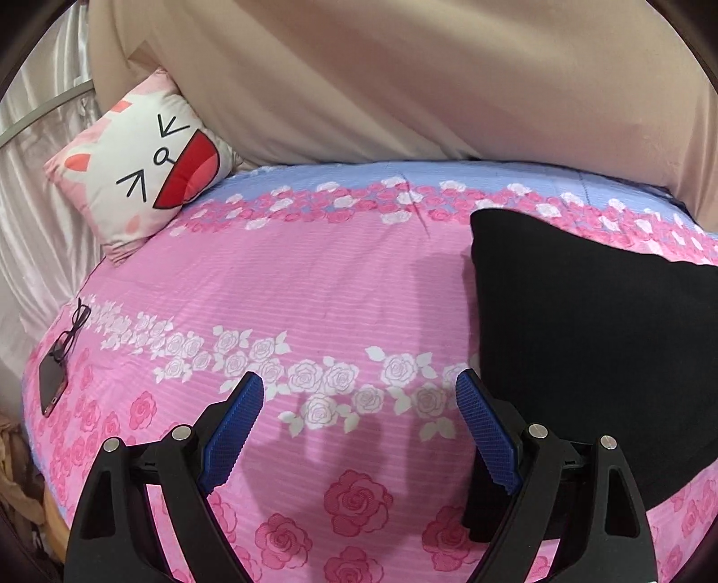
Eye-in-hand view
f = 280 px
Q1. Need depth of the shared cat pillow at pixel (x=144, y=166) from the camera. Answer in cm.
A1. Maybe 35.9cm.

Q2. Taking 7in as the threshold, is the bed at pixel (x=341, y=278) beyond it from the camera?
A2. yes

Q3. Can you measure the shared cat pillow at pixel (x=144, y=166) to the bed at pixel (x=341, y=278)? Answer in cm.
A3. Best guess: 47.0cm.

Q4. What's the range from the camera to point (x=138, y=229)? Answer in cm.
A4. That's 40.4cm.

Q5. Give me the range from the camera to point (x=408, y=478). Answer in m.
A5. 0.125m or so.

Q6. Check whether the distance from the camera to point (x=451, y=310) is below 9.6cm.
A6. no

